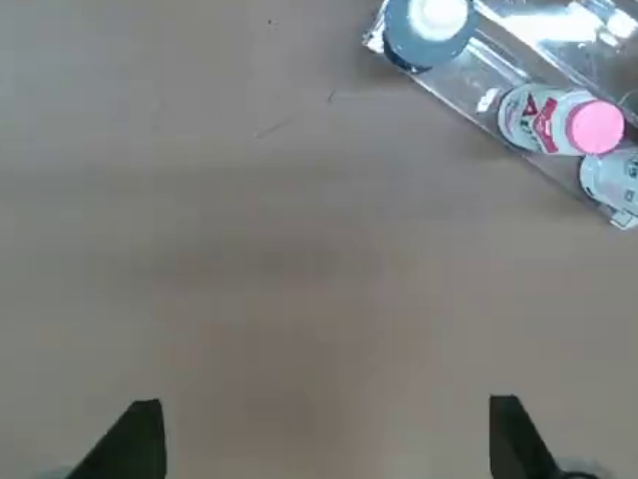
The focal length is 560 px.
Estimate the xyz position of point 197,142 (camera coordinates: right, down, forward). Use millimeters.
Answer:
(-134, -109, 627)

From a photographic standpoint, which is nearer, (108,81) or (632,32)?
(632,32)

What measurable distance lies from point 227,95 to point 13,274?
0.337 metres

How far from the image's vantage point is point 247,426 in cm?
71.6

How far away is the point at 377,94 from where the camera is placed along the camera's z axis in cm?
59.3

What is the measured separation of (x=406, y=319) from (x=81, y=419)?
0.427 m

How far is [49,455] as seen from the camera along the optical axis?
0.754m

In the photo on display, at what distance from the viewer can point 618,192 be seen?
0.504m

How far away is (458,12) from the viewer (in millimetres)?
365

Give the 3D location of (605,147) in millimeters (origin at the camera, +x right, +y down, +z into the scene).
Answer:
(213, -68, 396)

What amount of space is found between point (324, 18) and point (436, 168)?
0.201 m

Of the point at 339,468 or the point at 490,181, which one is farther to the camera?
the point at 339,468

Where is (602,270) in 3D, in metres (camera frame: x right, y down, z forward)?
(0.326, 0.036, 0.619)

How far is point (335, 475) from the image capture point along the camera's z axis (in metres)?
0.723

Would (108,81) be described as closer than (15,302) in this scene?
Yes

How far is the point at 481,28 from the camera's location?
0.538m

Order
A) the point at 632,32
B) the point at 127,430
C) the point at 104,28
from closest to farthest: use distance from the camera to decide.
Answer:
the point at 127,430 < the point at 632,32 < the point at 104,28

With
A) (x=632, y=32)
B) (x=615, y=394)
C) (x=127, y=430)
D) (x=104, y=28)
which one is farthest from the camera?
(x=615, y=394)

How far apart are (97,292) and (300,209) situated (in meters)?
0.265

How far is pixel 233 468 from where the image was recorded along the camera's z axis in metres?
0.734

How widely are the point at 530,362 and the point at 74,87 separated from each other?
609 millimetres

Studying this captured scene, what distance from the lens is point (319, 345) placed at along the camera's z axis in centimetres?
67.8

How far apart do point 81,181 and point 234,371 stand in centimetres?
28.5
